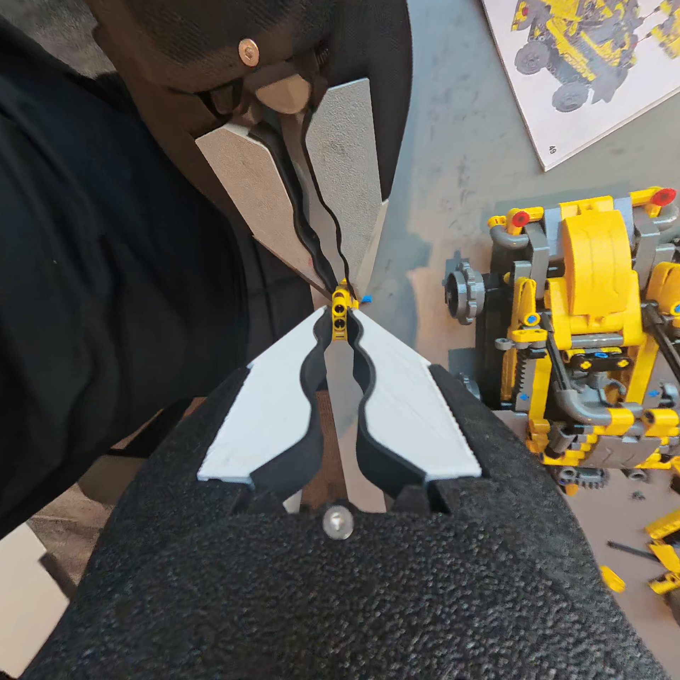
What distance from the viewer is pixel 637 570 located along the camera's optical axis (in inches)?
11.04

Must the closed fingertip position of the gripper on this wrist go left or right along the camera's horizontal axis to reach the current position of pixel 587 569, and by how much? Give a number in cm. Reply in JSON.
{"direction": "right", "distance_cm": 4.3}

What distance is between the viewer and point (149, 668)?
3.7 cm

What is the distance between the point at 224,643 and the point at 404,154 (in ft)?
0.716

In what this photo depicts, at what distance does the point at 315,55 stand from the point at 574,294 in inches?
6.15

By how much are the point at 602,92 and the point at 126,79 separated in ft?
0.726

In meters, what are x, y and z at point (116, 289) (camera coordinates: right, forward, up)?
(-0.181, 0.231, 0.041)

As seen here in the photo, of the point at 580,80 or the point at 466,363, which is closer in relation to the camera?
the point at 580,80

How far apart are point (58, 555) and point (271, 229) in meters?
3.276

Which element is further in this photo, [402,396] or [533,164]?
[533,164]

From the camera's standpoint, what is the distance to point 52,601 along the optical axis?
205.0cm

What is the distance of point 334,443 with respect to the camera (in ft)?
3.825

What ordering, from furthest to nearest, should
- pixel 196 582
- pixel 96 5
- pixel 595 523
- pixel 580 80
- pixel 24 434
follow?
pixel 595 523 > pixel 24 434 > pixel 580 80 > pixel 96 5 > pixel 196 582

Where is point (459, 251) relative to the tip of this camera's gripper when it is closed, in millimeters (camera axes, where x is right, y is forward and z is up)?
(82, 43, 46)

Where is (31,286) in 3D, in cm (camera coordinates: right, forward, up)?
(-21.3, 19.7, 3.7)

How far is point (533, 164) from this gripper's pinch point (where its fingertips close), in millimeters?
148

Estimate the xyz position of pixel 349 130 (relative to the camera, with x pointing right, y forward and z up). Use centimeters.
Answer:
(0.3, 10.1, 7.4)

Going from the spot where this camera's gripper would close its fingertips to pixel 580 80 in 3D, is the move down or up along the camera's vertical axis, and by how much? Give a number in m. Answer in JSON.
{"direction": "up", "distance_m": 0.124}

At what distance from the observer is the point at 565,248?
0.152 m

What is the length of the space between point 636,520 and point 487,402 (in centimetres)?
20.2

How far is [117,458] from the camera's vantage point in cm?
39.9

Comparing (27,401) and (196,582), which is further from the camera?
(27,401)

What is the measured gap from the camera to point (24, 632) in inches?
73.47

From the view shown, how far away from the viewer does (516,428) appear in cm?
17.7

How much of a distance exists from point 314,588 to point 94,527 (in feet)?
9.044

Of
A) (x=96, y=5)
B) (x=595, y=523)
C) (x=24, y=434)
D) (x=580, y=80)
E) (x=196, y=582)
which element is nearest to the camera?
(x=196, y=582)

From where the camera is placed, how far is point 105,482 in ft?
1.378
